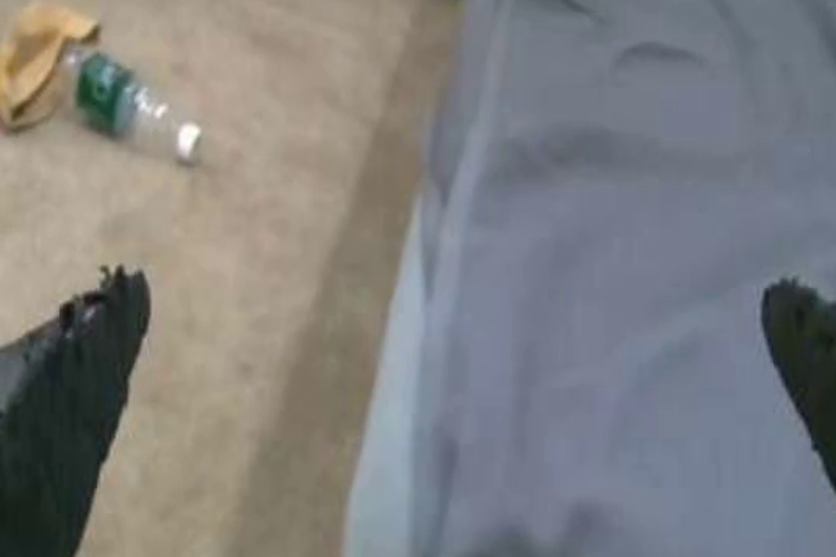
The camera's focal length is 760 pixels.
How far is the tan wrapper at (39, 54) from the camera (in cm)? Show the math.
True span ≈ 17.0 cm
Edge pixels: (1, 124), (66, 8)
Span in pixels = √((66 − 1)² + (124 − 8)²) = 133 px
Depth = focal length × true span / span in pixels = 760 × 17.0 / 133 = 97.1 cm
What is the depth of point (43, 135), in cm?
90.4
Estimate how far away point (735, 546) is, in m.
0.24
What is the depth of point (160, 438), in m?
0.65
